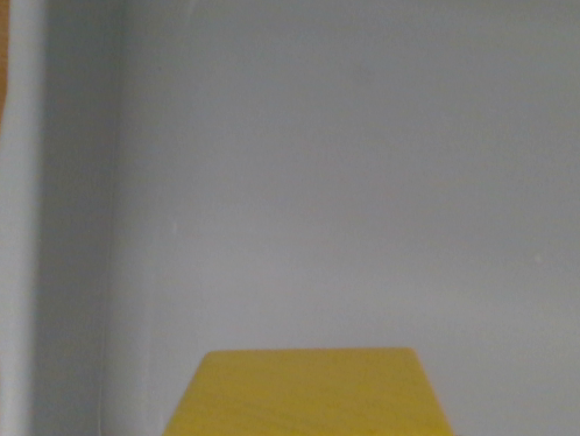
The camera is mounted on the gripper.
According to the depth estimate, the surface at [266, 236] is 0.46 meters from the camera.
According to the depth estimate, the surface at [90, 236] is 0.42 meters from the camera.
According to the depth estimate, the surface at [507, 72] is 0.44 meters from the camera.
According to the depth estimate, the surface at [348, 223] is 0.46 meters from the camera.
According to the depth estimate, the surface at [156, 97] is 0.45 meters from the camera.
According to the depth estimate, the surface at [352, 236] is 0.46 meters from the camera.
